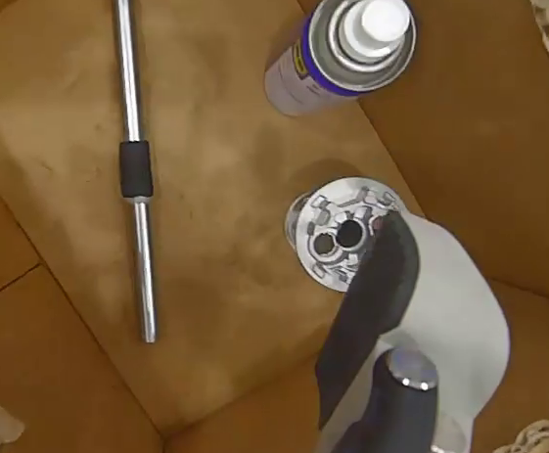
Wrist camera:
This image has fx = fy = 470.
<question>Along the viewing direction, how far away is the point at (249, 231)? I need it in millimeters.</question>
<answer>301</answer>
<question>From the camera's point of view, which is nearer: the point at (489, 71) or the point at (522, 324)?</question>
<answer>point at (489, 71)</answer>
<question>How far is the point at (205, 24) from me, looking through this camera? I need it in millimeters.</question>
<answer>277</answer>
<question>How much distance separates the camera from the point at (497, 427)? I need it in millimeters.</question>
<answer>195</answer>
